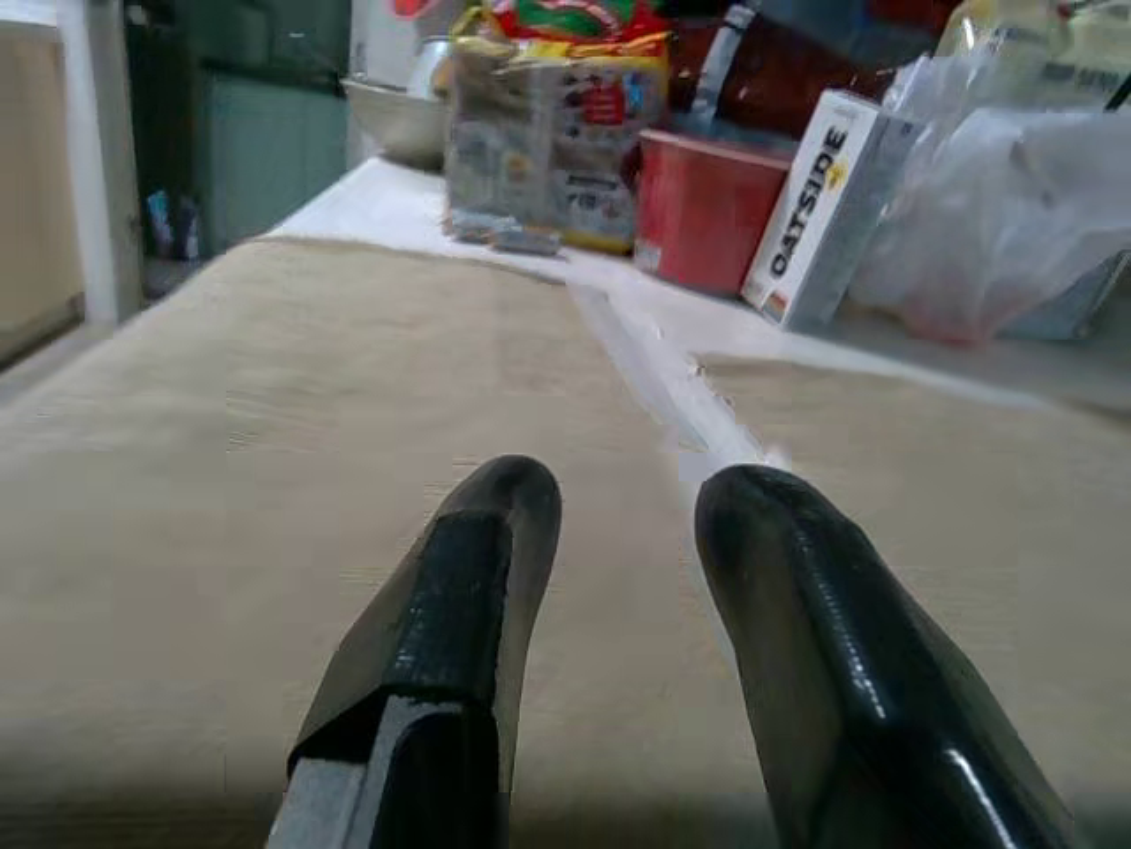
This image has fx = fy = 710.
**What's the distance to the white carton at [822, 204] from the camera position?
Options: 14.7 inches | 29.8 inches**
14.7 inches

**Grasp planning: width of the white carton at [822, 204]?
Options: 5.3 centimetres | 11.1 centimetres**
5.3 centimetres

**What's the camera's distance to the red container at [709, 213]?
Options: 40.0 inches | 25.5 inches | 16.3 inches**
16.3 inches

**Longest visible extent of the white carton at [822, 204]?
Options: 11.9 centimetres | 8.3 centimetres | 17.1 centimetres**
11.9 centimetres

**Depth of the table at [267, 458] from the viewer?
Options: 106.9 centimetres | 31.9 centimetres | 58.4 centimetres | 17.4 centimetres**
17.4 centimetres

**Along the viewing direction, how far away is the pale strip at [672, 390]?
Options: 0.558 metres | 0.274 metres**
0.274 metres

